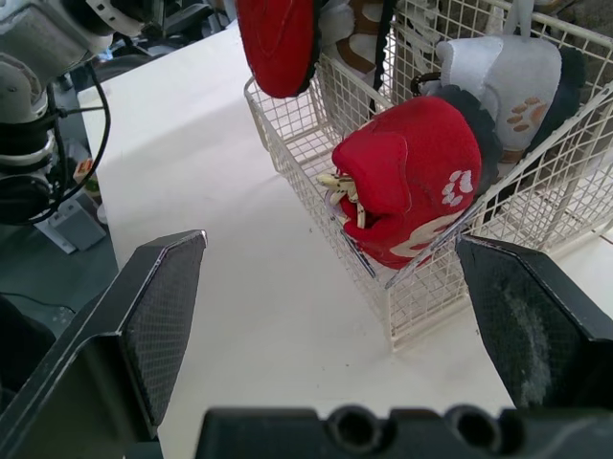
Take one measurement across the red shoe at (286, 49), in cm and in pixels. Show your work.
Physical size ≈ 6.0 cm
Opposite edges: (244, 49), (319, 49)
Size in pixels = 319 − 244 = 75 px
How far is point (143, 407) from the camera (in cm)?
6.7
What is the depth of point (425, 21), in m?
0.28
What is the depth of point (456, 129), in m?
0.17
